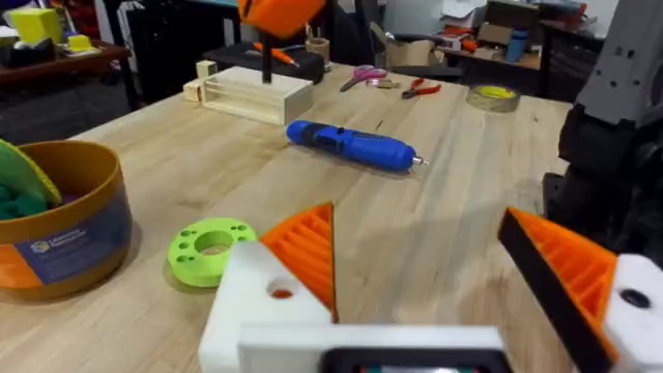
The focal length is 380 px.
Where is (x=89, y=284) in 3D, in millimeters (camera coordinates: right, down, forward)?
(-219, 86, 346)

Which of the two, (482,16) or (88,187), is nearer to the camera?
(88,187)

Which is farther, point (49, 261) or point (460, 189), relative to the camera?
point (460, 189)

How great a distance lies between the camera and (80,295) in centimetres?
34.3

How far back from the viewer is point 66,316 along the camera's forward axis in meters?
0.325

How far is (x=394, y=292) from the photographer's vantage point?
0.365 m

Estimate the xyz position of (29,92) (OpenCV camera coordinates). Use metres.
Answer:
(-2.350, -0.768, 2.963)

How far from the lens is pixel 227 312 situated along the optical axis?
120 mm

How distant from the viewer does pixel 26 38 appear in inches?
52.12

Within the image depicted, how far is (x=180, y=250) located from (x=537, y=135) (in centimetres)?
64.3

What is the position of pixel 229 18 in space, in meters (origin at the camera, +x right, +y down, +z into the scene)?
(-0.464, -0.807, 1.767)

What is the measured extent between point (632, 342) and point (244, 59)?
0.806 metres

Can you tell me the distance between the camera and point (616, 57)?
0.333m

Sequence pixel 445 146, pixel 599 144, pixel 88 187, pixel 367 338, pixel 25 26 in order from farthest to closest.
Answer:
pixel 25 26, pixel 445 146, pixel 88 187, pixel 599 144, pixel 367 338

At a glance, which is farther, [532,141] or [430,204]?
[532,141]

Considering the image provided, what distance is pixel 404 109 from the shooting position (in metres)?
0.768

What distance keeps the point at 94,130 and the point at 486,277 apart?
24.81 inches

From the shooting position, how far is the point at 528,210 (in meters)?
0.490

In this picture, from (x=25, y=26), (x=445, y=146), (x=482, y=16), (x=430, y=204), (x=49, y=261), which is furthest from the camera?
(x=482, y=16)

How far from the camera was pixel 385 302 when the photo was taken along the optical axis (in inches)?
13.96

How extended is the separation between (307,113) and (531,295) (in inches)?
19.68

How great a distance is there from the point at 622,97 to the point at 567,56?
1285 mm

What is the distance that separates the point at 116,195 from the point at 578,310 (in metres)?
0.349
